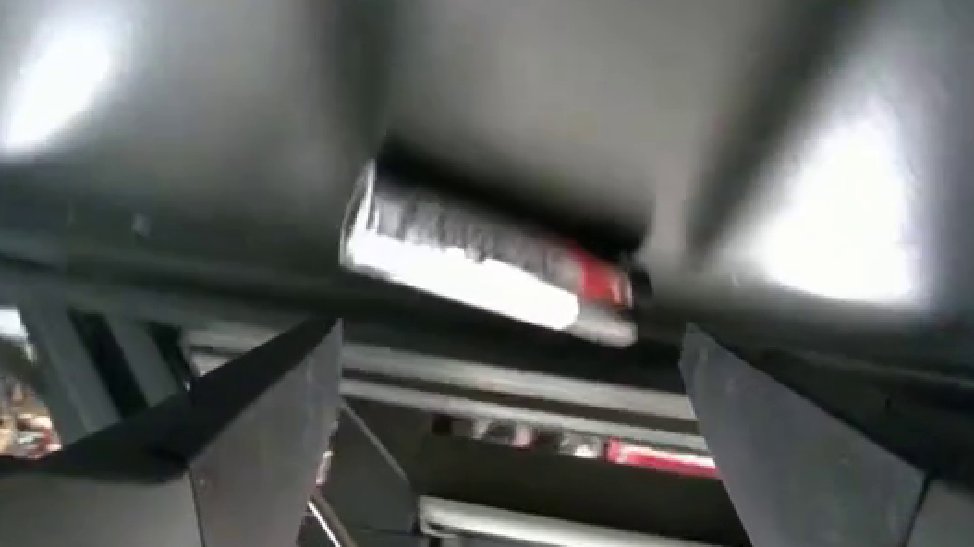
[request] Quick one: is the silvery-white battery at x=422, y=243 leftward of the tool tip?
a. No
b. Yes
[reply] b
